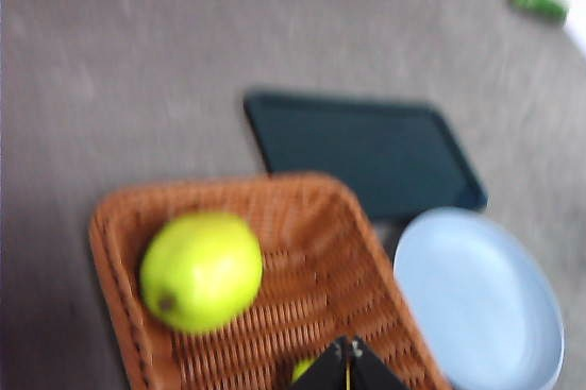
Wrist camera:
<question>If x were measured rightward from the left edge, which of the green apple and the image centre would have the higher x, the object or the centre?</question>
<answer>The centre</answer>
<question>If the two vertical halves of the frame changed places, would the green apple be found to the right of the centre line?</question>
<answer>Yes</answer>
